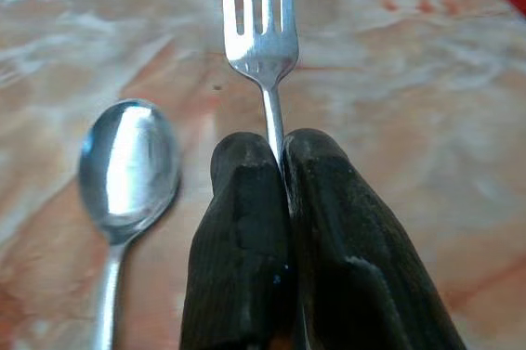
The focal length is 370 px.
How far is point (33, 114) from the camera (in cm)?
18.4
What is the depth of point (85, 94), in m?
0.192
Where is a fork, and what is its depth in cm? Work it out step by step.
Position in the image: (258, 38)
Edge pixels: (225, 51), (297, 48)
Span in pixels = √((297 − 225)² + (51 − 48)²) = 72 px
True span ≈ 2.6 cm
Depth = focal length × true span ÷ span in pixels = 370 × 2.6 ÷ 72 = 13.4 cm
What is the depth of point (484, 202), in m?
0.152
